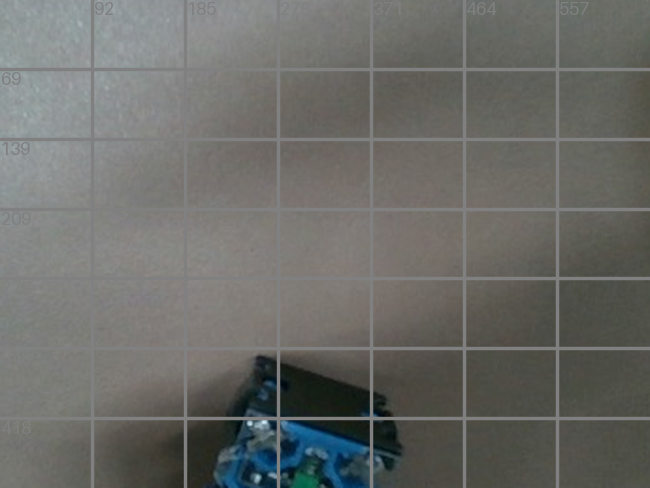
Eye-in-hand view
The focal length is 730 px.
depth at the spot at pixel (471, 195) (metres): 0.162
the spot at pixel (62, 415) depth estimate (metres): 0.172
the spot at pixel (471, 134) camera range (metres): 0.159
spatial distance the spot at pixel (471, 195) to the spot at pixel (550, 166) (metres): 0.017
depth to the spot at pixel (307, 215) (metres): 0.162
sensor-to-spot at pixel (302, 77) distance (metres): 0.155
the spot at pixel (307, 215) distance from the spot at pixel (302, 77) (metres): 0.029
